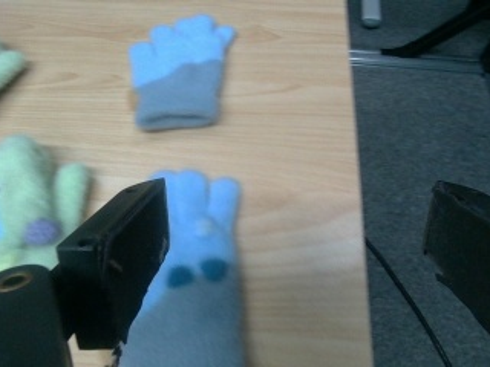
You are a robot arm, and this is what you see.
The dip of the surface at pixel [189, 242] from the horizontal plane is 7°.
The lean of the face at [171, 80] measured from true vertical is 79°.
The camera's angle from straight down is 32°.
